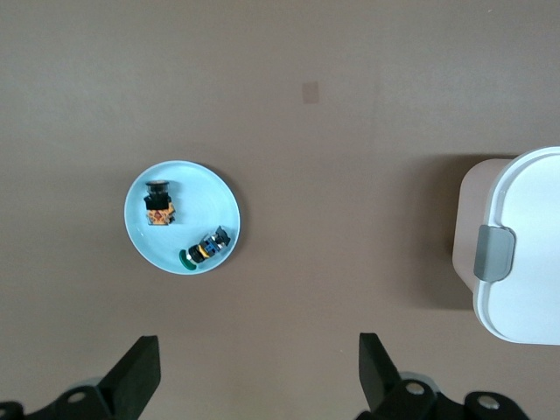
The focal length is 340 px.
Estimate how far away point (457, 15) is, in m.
0.46
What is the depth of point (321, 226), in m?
0.54
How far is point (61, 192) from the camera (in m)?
0.55
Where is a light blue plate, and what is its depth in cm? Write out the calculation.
Position in the image: (205, 203)
Endpoints: (124, 217), (240, 217)
Size in pixels = 240 - 124 = 116 px
Physical size: about 18.4 cm
Depth = focal length * physical size / size in pixels = 340 * 18.4 / 116 = 53.9 cm
